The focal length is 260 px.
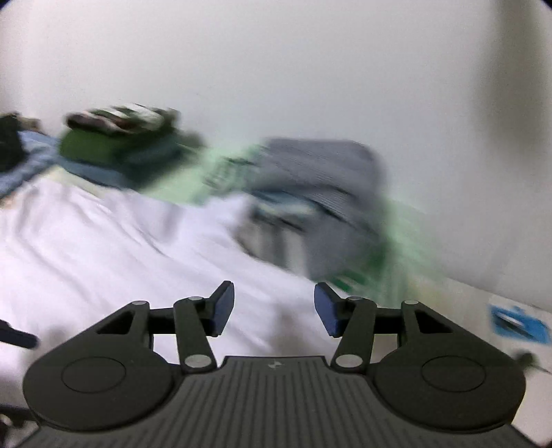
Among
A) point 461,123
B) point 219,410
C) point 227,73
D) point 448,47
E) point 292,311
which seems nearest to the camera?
point 219,410

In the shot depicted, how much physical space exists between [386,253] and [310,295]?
5.19 inches

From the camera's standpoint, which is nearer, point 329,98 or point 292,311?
point 292,311

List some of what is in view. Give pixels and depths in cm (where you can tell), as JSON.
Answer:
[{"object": "blue-white packet", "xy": [518, 324]}, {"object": "grey crumpled garment", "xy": [328, 179], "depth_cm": 25.6}]

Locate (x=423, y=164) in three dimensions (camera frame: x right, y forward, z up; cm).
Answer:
(26.4, 40.6, 11.2)

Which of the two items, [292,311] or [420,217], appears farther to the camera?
[420,217]

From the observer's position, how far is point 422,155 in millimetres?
398

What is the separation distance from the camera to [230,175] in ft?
1.189

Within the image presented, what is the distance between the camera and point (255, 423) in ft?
0.121

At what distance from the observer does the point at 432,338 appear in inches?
2.30

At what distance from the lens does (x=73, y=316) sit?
189mm

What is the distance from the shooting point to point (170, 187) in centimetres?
40.1

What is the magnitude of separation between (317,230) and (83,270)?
0.279 meters

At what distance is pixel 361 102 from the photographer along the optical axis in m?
0.387

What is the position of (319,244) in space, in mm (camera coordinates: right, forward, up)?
(42, 256, -19)

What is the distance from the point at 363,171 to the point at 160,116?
1.186ft

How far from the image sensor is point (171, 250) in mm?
291

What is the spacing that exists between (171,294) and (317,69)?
40.4 centimetres
